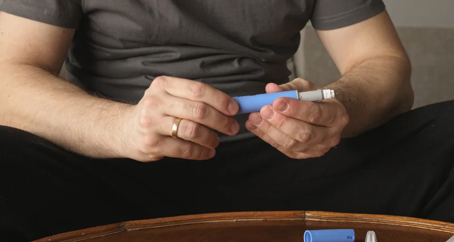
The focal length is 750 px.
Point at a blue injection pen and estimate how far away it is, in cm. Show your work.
Location: (270, 98)
Edges: (238, 104), (333, 92)
Apparent size = sqrt((333 - 238)**2 + (104 - 92)**2) = 96 px
Physical size ~ 10.8 cm
Distance = focal length * physical size / apparent size = 750 * 10.8 / 96 = 84.4 cm
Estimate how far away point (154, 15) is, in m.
1.111
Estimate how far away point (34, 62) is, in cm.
109.2
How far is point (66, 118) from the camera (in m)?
0.984
